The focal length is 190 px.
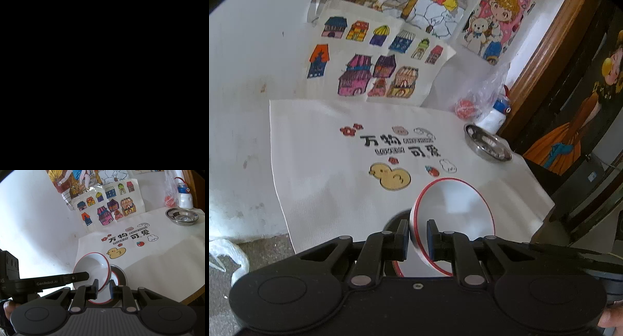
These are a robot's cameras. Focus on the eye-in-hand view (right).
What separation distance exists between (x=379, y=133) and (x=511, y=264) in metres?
0.36

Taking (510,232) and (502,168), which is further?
(502,168)

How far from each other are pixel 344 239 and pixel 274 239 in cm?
85.6

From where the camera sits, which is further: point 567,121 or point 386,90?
point 567,121

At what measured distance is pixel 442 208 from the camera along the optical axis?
0.18 metres

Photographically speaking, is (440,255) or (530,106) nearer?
(440,255)

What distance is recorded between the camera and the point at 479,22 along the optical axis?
1.354 feet

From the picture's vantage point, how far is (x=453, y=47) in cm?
45.8

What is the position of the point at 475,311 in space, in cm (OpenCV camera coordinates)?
(1.7, 3.8, 4.4)

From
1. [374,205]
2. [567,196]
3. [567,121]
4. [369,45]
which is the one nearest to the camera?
[374,205]

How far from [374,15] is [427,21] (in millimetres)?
136

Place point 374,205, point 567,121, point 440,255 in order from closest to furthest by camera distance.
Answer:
point 440,255 < point 374,205 < point 567,121

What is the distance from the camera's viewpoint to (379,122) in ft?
1.36

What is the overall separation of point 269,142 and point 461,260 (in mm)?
502

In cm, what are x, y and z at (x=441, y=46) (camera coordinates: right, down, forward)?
(6.5, -35.9, 43.7)

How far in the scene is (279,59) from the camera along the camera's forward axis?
0.25 metres

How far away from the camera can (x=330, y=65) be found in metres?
0.34

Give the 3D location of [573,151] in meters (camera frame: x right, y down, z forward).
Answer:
(1.093, -0.193, 1.023)

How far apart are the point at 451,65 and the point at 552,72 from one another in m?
0.48

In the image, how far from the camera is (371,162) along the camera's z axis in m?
0.32

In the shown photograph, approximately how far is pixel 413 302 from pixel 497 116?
2.292 ft

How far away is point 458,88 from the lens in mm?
612

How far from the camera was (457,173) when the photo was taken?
0.41m
